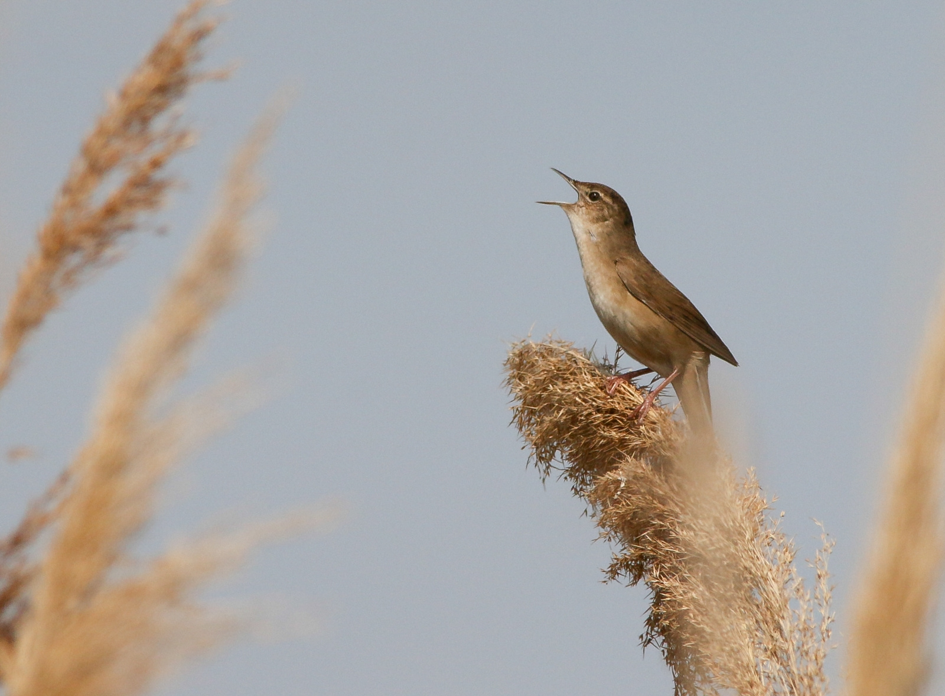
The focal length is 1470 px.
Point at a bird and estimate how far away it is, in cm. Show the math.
Location: (642, 306)
Opposite edges: (553, 167), (711, 430)
Apparent size = sqrt((711 - 553)^2 + (430 - 167)^2) = 307 px
True size: about 12.8 cm
Depth = focal length * true size / apparent size = 1470 * 12.8 / 307 = 61.3 cm
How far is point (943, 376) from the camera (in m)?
0.276
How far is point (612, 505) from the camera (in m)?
0.400
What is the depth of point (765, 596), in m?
0.356
